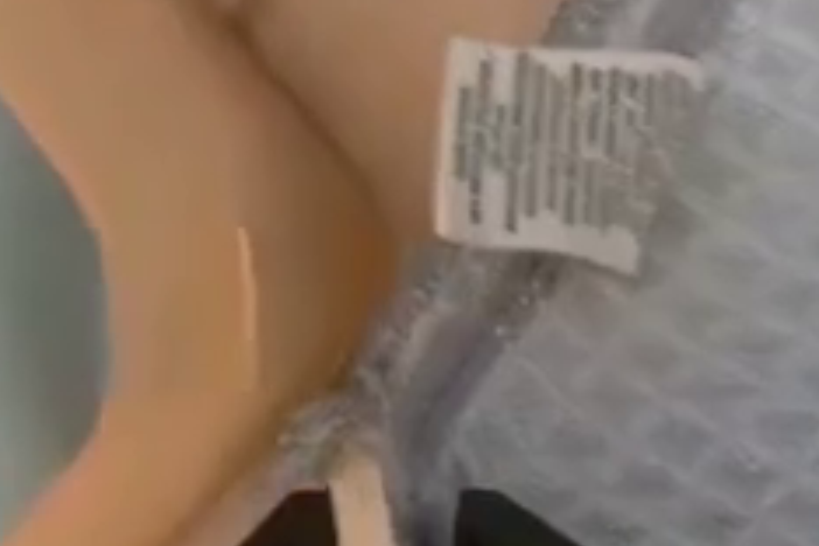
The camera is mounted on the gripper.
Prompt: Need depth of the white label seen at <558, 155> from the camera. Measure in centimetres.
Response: Depth: 12.9cm.

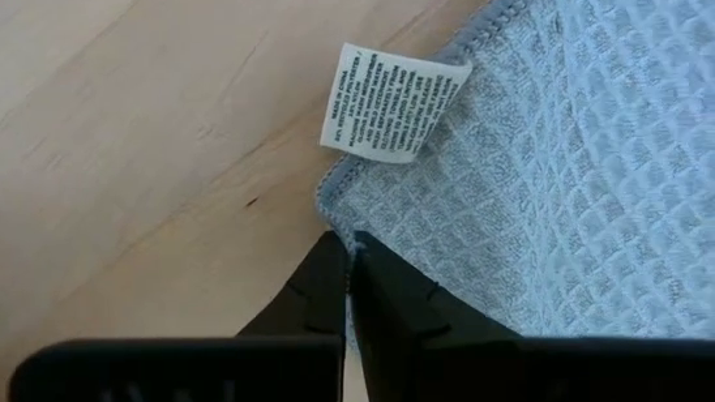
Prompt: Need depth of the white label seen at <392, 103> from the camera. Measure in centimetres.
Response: Depth: 9.8cm.

